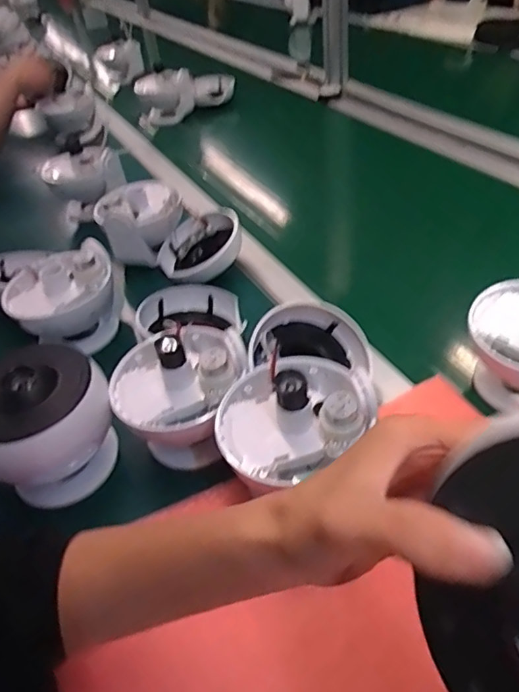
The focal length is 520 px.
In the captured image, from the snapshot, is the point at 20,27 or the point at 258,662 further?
the point at 20,27

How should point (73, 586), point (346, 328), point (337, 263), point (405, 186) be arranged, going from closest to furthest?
point (73, 586) → point (346, 328) → point (405, 186) → point (337, 263)

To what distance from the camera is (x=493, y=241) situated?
1276mm

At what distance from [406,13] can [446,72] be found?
0.233 m

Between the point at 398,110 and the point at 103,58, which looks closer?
the point at 398,110

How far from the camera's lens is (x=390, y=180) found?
126.2 cm

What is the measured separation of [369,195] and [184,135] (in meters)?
0.477

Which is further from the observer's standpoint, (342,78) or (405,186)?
(405,186)

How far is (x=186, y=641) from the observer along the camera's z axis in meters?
0.362

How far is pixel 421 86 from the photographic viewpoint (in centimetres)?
173.7

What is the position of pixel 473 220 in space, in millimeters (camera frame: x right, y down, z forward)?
(530, -311, 1269)

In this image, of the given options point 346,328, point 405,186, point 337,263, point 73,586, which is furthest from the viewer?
point 337,263

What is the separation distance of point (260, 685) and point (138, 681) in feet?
0.255

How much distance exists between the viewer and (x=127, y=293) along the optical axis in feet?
2.483

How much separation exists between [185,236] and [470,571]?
614 mm

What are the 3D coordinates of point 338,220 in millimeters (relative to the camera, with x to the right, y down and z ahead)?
(207, -329, 1351)

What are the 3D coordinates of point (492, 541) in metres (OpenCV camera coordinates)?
(0.068, 0.057, 0.155)

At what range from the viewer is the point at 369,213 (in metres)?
1.321

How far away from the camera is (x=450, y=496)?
0.554ft

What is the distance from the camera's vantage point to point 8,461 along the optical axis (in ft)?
1.334

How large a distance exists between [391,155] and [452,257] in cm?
30.5

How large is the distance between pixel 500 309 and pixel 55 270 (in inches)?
18.16

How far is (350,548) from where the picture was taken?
0.600 ft
